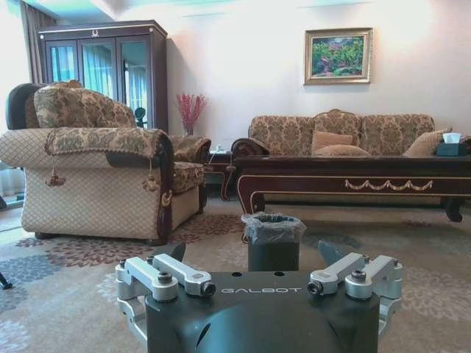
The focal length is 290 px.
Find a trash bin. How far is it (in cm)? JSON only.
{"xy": [274, 235], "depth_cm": 109.0}
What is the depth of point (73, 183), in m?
1.66
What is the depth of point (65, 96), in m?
1.69
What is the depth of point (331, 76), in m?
3.52
